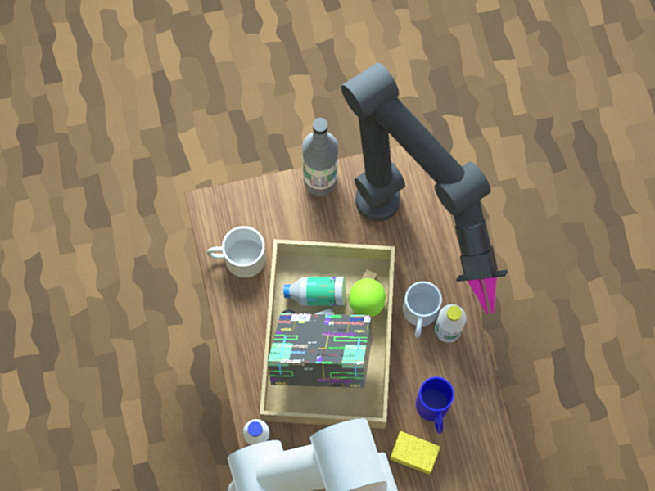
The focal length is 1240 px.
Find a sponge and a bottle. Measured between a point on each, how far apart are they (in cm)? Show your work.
Sponge: pixel (414, 452), depth ≈ 255.6 cm
Bottle: pixel (320, 159), depth ≈ 259.8 cm
Difference in the image plane ≈ 63.7 cm
Depth difference = 259.8 - 255.6 = 4.2 cm
Distance = sqrt(difference in the image plane^2 + depth difference^2) = sqrt(63.7^2 + 4.2^2) = 63.8 cm
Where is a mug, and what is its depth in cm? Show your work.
Position in the image: (435, 400)
Opposite edges: (427, 419), (442, 378)
Size in pixels = sqrt((442 - 427)^2 + (419 - 378)^2) = 44 px
Actual size ≈ 9.4 cm
Depth = focal length * actual size / size in pixels = 1240 * 9.4 / 44 = 264.9 cm
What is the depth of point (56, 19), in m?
3.653
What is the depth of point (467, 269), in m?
2.468
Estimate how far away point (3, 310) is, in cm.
336.4
